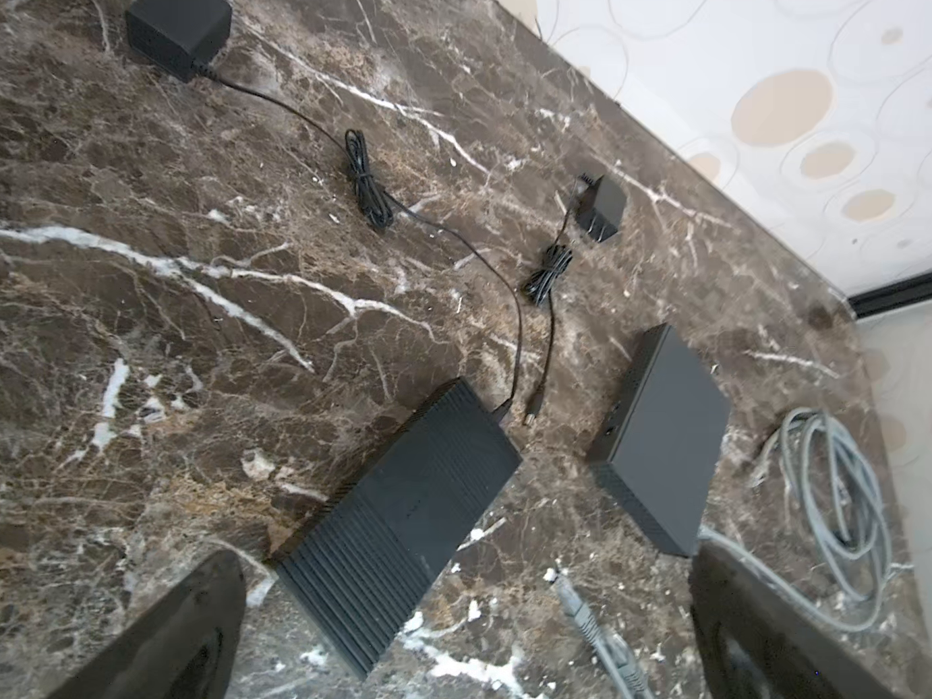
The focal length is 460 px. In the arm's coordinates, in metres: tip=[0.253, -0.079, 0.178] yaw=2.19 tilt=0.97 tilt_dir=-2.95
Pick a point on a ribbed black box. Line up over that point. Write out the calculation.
Ribbed black box: pixel (361, 570)
Where the gripper would land: (295, 547)
Error right in the picture: about 0.033 m
Error up in the picture: about -0.011 m
Picture right, in the arm's axes = (cos(yaw), sin(yaw)) = (cos(2.19), sin(2.19)) = (-0.580, 0.814)
Picture up, in the arm's axes = (-sin(yaw), cos(yaw)) = (-0.814, -0.580)
Move = error right * picture right + error up * picture up = 0.033 * (-0.580, 0.814) + (-0.011) * (-0.814, -0.580) = (-0.010, 0.033) m
New position = tip + move = (0.253, -0.079) + (-0.010, 0.033) = (0.243, -0.046) m
Distance to move = sqrt((-0.010)^2 + 0.033^2) = 0.034 m
Lined up before the move (within 0.02 m)? 0.034 >= 0.02, so no
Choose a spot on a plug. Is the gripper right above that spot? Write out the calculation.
Plug: pixel (181, 17)
Where the gripper would land: (295, 547)
Error right in the picture: about -0.098 m
Error up in the picture: about 0.265 m
Picture right, in the arm's axes = (cos(yaw), sin(yaw)) = (cos(2.19), sin(2.19)) = (-0.580, 0.814)
Picture up, in the arm's axes = (-sin(yaw), cos(yaw)) = (-0.814, -0.580)
Move = error right * picture right + error up * picture up = -0.098 * (-0.580, 0.814) + 0.265 * (-0.814, -0.580) = (-0.159, -0.233) m
New position = tip + move = (0.253, -0.079) + (-0.159, -0.233) = (0.094, -0.312) m
Distance to move = sqrt((-0.159)^2 + (-0.233)^2) = 0.282 m
Lined up (within 0.02 m)? 0.282 >= 0.02, so no
